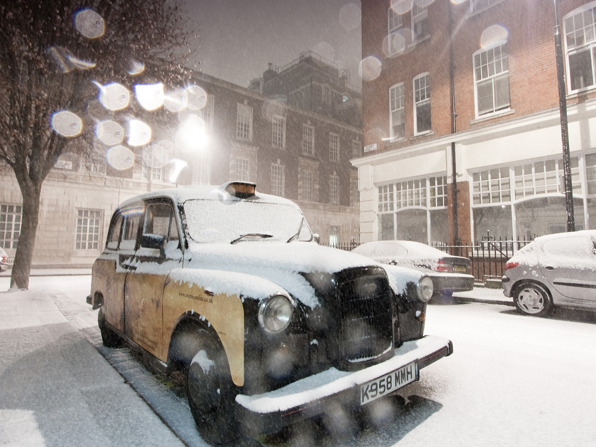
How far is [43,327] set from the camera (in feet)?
20.0

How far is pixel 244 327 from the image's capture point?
7.22 feet

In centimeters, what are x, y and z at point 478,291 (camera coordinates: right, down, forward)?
(521, 195, 1009)

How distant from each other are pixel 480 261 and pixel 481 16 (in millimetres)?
8902

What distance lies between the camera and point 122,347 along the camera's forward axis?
16.1 ft

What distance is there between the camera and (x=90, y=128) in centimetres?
1212

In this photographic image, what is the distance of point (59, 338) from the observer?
17.7 feet

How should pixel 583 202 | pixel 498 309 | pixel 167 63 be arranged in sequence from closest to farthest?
pixel 498 309, pixel 583 202, pixel 167 63

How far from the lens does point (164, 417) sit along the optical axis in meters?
2.84

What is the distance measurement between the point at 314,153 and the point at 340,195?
16.1ft

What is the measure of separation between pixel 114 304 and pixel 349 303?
122 inches

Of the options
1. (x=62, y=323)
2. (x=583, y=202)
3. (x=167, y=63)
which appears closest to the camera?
(x=62, y=323)

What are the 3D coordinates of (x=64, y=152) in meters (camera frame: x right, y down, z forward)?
(-8.33, -2.56, 13.29)

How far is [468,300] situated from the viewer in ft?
29.0

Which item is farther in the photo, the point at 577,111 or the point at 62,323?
the point at 577,111

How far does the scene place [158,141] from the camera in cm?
2456

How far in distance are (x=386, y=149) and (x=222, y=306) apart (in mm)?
14298

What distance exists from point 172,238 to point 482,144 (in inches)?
479

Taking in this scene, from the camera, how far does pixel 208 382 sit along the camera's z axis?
94.9 inches

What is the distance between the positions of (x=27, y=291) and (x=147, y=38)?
8692 millimetres

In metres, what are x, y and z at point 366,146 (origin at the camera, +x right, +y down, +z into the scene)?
(3.17, -3.52, 16.39)

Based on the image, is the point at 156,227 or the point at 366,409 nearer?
the point at 366,409

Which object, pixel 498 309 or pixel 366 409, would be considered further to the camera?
pixel 498 309
